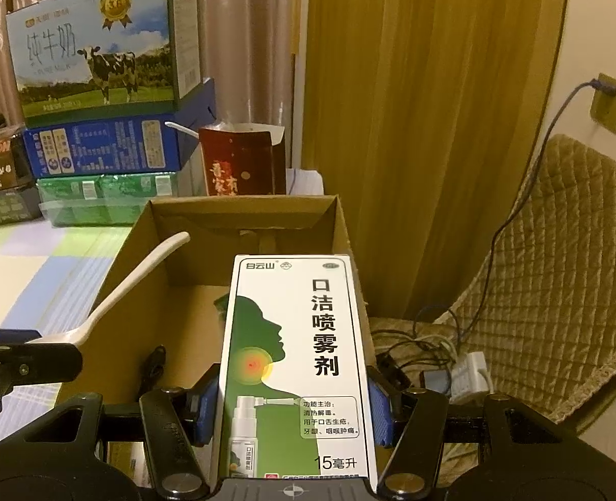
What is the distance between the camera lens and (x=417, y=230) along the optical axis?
84.3cm

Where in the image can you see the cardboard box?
(242, 210)

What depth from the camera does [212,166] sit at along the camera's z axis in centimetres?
50.2

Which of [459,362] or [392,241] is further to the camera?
[392,241]

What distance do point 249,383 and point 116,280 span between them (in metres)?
0.24

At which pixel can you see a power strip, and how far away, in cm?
(467,373), 61.1 cm

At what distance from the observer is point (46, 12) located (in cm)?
35.4

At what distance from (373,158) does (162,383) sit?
0.57m

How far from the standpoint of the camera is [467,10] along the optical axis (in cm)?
54.9

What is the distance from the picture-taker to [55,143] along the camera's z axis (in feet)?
1.59

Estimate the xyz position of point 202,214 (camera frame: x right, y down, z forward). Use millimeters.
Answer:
(-116, -41, 410)

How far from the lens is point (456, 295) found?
3.175 feet

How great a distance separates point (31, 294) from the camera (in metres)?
0.44

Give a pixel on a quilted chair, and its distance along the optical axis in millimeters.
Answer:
[573,286], 508 millimeters

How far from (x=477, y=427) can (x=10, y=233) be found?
76.7 centimetres

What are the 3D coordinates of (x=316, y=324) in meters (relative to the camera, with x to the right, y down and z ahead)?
(0.003, 0.027, 0.138)

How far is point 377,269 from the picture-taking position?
911 millimetres

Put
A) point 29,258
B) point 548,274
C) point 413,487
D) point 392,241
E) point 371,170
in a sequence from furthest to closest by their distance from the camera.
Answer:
point 392,241, point 371,170, point 548,274, point 29,258, point 413,487

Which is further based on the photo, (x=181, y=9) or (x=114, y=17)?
(x=181, y=9)

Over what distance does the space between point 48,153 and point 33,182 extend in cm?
9.3
